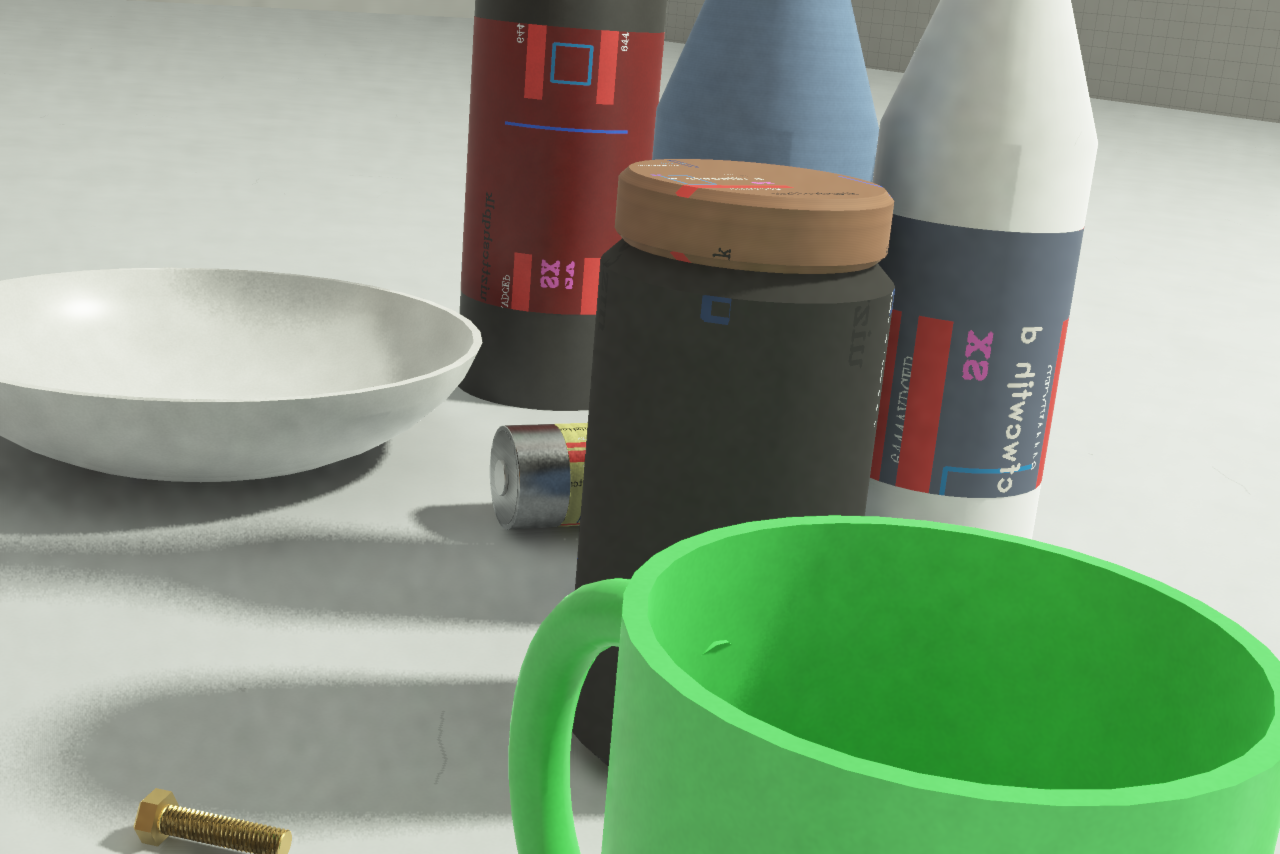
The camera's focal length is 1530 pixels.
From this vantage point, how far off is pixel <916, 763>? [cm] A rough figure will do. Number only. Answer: 23
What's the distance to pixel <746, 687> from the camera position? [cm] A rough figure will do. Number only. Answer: 22
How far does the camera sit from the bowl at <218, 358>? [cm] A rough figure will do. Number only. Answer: 60
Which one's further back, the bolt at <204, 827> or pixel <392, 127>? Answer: pixel <392, 127>
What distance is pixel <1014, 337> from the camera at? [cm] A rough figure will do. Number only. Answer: 42
